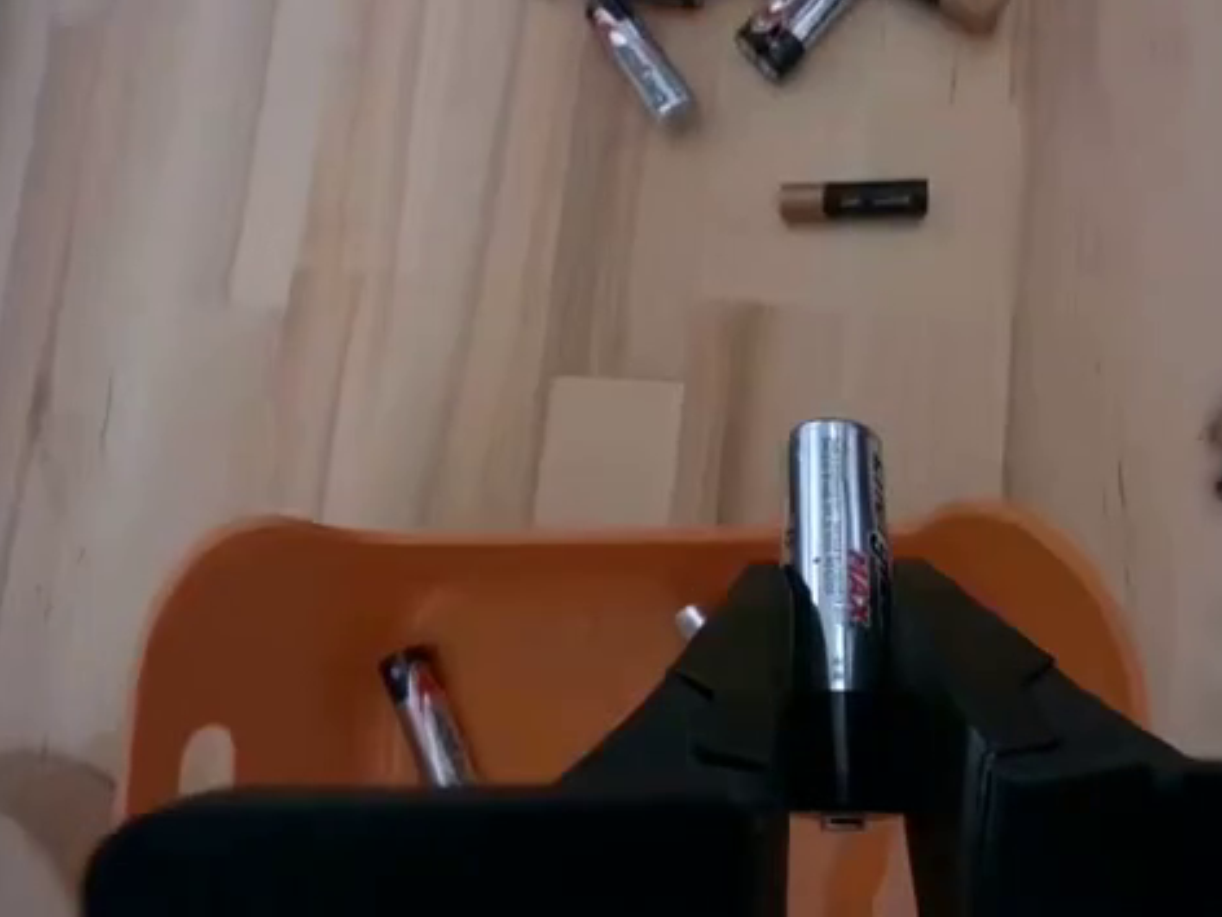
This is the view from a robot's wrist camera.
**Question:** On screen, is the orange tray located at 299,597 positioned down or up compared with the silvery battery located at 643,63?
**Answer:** down

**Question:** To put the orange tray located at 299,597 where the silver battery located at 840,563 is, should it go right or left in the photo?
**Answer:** right

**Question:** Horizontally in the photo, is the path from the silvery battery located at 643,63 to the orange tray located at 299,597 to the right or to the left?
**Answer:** left

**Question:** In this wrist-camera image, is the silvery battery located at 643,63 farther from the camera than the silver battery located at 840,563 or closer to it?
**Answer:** farther

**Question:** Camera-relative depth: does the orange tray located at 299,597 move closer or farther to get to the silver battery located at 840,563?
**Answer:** closer

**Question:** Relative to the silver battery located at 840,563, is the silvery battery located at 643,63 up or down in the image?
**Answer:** up

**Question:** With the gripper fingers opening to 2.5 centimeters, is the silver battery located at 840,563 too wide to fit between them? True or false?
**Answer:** false

